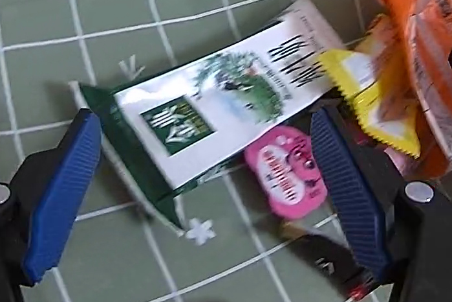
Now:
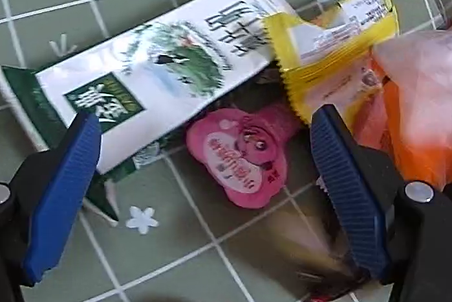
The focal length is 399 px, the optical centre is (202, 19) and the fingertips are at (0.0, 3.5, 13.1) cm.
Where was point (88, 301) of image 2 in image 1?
out of view
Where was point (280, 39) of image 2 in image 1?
[334, 70]
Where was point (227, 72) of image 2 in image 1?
[287, 101]
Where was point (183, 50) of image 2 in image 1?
[247, 78]
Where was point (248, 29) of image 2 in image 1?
[305, 62]
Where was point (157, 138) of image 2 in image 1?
[224, 159]
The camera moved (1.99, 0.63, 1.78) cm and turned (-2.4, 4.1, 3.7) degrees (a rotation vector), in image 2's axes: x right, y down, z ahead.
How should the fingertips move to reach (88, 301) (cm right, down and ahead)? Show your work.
Same point in image 1: out of view, so can't triangulate
Depth by eye ≈ 13.2 cm
Right of the camera ≈ -4.8 cm
Down from the camera ≈ 11.8 cm
Offset = (right, down, depth) − fingertips = (-4.8, 11.8, 13.2) − (0.0, 3.5, 13.1) = (-4.8, 8.3, 0.1) cm
Between the fingers? no
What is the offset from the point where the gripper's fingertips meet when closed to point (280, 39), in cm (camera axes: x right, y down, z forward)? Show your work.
Same point in image 1: (334, 70)
Lens distortion: too large to triangulate
Depth by eye ≈ 18.9 cm
Right of the camera = (x − centre x) × depth ÷ focal length = (280 − 202) × 18.9 ÷ 399 = 3.7 cm
Down from the camera = (y − centre y) × depth ÷ focal length = (39 − 19) × 18.9 ÷ 399 = 0.9 cm
Offset = (right, down, depth) − fingertips = (3.7, 0.9, 18.9) − (0.0, 3.5, 13.1) = (3.7, -2.6, 5.8) cm
Between the fingers? no
